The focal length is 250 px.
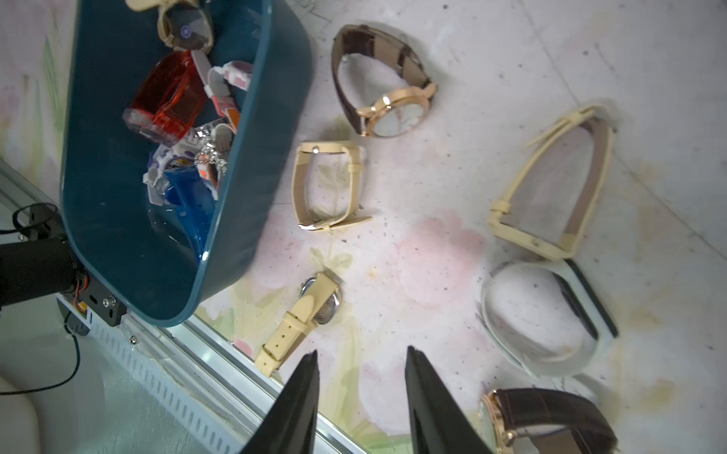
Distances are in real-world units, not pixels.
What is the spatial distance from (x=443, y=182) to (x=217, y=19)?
0.735ft

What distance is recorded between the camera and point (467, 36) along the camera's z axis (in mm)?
157

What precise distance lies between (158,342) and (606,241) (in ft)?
1.379

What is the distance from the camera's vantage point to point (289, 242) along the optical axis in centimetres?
22.0

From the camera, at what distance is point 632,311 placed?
14.5 centimetres

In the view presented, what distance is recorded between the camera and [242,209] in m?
0.174

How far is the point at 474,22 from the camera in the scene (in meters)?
0.155

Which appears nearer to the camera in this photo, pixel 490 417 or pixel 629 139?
pixel 629 139

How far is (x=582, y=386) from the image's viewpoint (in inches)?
6.19

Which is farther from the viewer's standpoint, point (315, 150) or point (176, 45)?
point (176, 45)

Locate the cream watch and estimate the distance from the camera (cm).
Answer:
(315,302), 19.1 cm

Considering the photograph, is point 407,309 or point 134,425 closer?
point 407,309

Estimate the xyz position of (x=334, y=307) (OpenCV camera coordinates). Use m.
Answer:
(-0.020, 0.064, 0.205)

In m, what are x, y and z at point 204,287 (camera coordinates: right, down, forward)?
(-0.105, 0.041, 0.172)

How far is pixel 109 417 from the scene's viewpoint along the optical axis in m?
0.341

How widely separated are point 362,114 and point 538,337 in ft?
0.558

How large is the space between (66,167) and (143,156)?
0.052 meters

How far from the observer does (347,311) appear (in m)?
0.208
